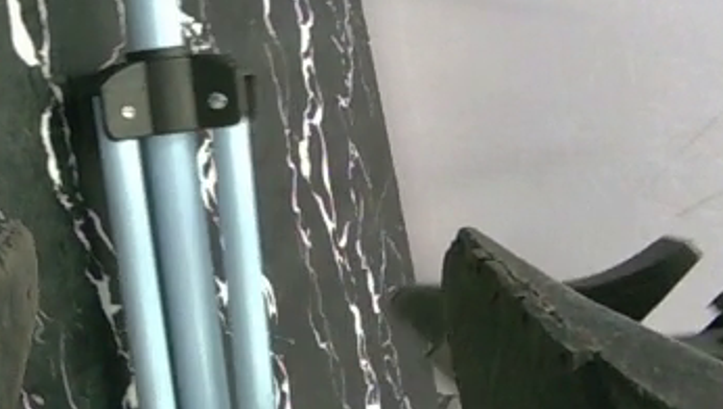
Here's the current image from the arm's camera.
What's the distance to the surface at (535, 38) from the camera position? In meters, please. 0.630 m
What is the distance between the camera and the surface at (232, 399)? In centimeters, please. 36.6 cm
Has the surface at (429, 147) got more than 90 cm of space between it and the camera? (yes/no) no
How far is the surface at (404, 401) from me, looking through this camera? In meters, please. 0.619 m
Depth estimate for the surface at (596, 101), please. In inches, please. 24.8 in
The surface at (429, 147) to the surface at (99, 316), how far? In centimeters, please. 39.3 cm
